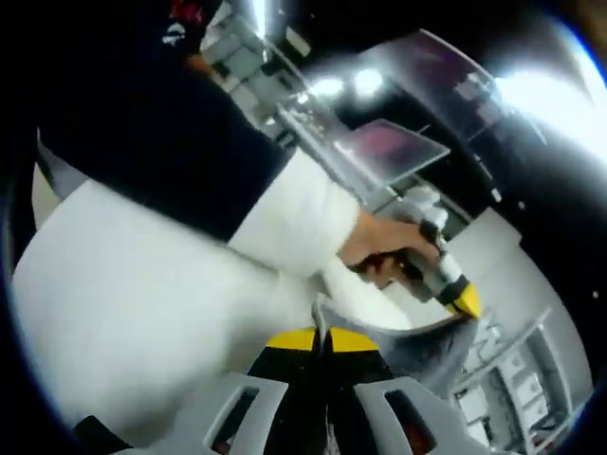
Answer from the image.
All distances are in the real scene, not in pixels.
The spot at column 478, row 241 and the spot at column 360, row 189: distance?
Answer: Estimated: 2682 mm.
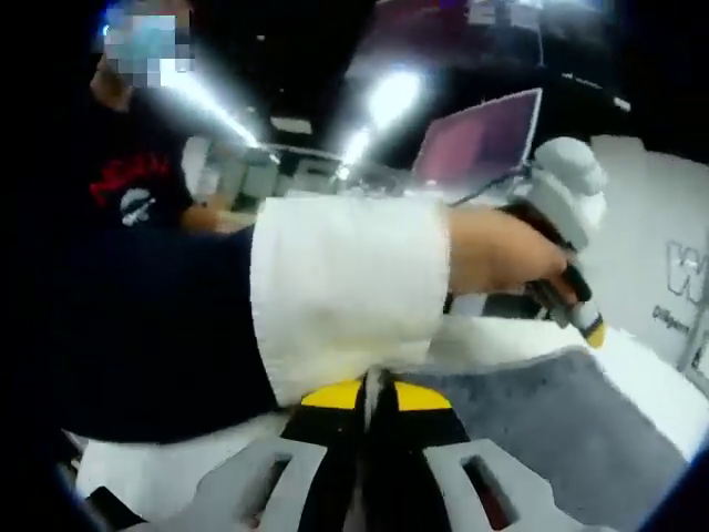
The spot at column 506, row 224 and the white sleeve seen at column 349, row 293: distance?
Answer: Estimated: 103 mm.
